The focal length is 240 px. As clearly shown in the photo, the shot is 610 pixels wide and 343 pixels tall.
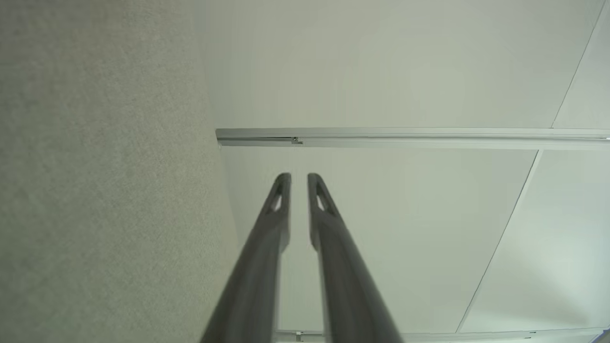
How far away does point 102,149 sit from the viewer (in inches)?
6.41

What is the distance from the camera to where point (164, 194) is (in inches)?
9.19

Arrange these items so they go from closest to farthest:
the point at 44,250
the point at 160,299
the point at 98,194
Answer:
the point at 44,250 → the point at 98,194 → the point at 160,299

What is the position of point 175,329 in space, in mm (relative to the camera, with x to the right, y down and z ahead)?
(-137, 168, 248)

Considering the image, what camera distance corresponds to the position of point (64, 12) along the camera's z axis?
0.134 m

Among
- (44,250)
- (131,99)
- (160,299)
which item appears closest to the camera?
(44,250)

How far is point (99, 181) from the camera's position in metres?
0.161

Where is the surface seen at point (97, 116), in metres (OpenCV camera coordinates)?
(-0.144, -0.038, 0.158)

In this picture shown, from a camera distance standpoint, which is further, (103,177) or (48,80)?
(103,177)

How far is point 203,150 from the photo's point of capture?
0.326 m

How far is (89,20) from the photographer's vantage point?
150 mm

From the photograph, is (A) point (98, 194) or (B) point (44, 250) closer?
(B) point (44, 250)

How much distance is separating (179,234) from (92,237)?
10.7 centimetres

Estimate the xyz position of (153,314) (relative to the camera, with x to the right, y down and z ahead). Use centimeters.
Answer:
(-13.9, 13.2, 21.5)

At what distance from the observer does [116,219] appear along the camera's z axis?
17.6cm

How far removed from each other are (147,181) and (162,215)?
4.1 centimetres

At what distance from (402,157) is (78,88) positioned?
0.662 m

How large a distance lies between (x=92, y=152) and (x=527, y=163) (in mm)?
926

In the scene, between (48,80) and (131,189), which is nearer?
(48,80)

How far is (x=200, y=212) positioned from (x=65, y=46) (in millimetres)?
217

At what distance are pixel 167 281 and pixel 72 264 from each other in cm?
10.7

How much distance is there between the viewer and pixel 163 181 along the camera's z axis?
0.234 meters

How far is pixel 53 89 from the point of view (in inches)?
5.09
